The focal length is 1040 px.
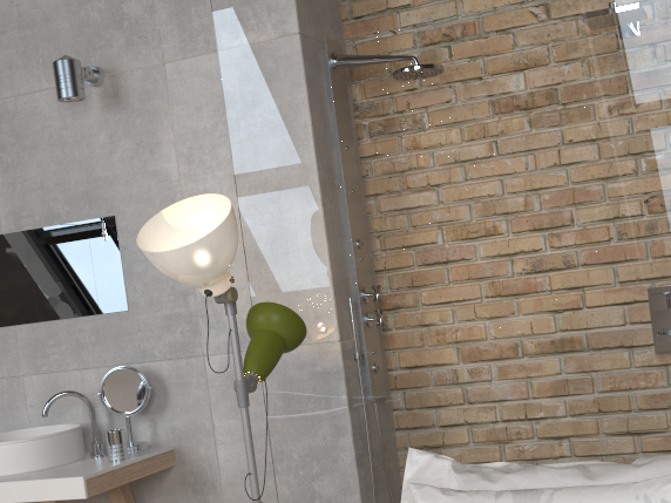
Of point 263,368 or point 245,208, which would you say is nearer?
point 263,368

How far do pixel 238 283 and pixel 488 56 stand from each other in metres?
1.48

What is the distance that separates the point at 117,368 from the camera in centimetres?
407

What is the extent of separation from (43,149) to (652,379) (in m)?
2.68

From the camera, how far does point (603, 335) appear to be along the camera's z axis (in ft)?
9.21

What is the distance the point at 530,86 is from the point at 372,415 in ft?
3.49

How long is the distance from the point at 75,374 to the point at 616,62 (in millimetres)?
2562

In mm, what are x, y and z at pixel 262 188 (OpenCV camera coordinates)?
(-221, -191, 3227)

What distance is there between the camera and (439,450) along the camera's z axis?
301 cm

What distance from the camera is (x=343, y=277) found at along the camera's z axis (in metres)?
3.12

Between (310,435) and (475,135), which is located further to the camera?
(310,435)

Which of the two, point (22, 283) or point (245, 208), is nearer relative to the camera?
point (245, 208)

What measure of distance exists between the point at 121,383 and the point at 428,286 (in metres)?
1.58

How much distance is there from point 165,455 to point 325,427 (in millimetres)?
1130

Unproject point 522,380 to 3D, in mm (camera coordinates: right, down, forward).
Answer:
(530, 365, 2903)

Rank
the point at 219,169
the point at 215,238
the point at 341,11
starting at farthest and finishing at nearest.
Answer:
the point at 219,169 → the point at 341,11 → the point at 215,238

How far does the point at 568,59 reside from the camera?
2.84m

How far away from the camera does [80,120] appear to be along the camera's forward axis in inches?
168

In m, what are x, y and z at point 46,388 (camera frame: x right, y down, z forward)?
(-1.18, 0.57, 4.36)

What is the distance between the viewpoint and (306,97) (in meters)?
3.16

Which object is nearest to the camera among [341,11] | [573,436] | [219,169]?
[573,436]

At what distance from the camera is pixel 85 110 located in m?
4.25

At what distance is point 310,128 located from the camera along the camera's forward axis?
124 inches
